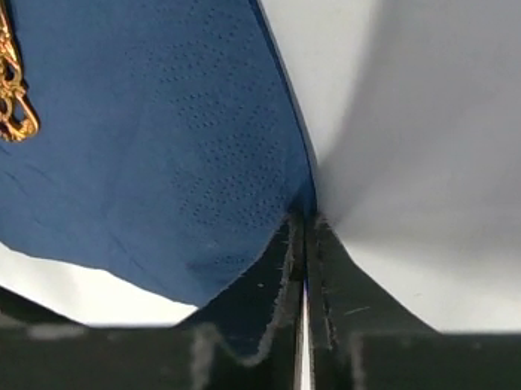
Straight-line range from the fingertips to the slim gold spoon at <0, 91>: 8.6 cm.
